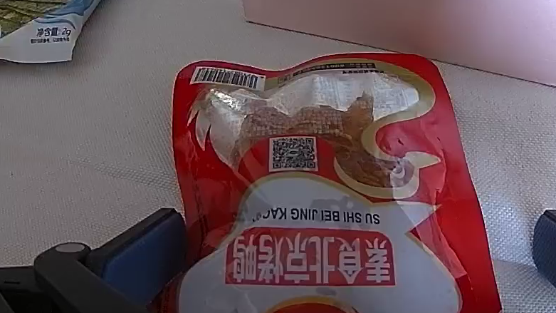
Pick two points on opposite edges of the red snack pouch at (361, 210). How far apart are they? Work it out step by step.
Physical size ~ 8.5 cm
Edges: (182, 201), (481, 217)
Size in the image = sqrt((481 - 182)**2 + (217 - 201)**2) = 299 px
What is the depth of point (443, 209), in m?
0.141
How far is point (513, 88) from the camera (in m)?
0.197
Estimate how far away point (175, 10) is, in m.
0.238
